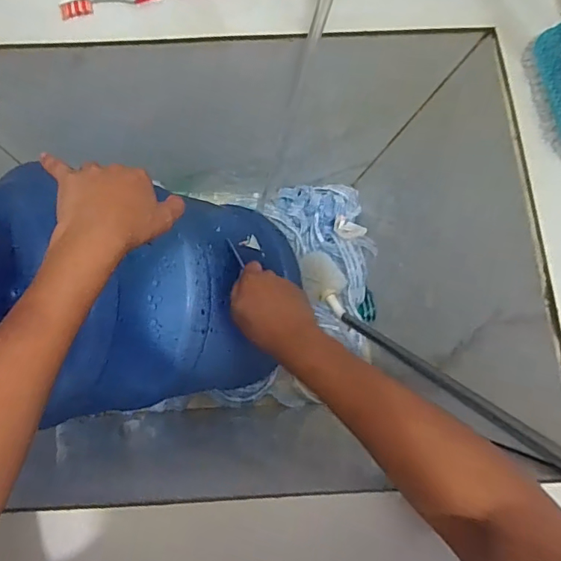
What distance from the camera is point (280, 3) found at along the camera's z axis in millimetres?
472

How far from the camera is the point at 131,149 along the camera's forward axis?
0.68m

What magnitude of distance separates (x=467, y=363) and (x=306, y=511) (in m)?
0.27

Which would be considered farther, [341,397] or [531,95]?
[531,95]

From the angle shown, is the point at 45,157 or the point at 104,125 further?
the point at 104,125

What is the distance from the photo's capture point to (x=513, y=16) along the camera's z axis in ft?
1.59

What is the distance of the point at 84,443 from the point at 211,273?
409 millimetres

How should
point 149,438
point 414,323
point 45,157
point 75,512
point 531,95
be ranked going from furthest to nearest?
point 414,323, point 149,438, point 531,95, point 45,157, point 75,512

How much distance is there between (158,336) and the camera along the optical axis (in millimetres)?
452

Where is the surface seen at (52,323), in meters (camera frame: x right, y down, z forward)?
(-0.153, 0.029, 0.308)

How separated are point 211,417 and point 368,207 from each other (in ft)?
1.43

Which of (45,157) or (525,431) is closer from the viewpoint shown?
(45,157)

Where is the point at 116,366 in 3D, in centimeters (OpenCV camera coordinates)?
(-14.8, 7.7, 42.5)

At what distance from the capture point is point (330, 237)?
0.82 meters

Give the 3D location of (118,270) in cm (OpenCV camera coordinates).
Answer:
(-13.9, -0.8, 39.8)

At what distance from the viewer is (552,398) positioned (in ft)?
1.50

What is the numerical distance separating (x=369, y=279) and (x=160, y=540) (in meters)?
0.58

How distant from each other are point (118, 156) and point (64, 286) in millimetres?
412

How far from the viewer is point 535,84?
46.7 cm

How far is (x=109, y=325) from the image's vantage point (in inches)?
15.65

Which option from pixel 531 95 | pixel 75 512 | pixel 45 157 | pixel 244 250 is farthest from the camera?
pixel 244 250

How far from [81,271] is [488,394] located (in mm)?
428

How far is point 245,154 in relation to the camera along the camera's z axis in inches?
31.26
